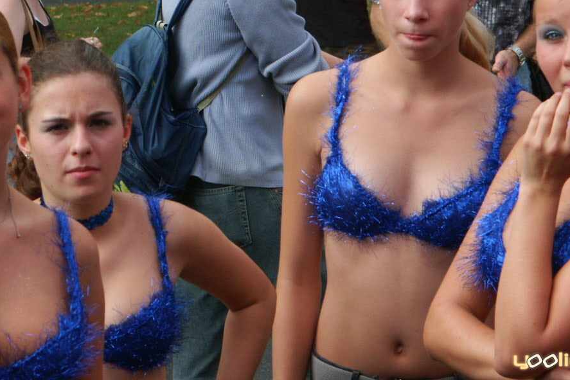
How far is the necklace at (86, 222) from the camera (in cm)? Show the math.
Endpoints: (40, 205), (113, 207)
True size ~ 10.6 cm
Apparent size = sqrt((113 - 40)**2 + (207 - 205)**2) = 73 px
Focal length ~ 3700 px
Depth = focal length * true size / apparent size = 3700 * 10.6 / 73 = 537.3 cm
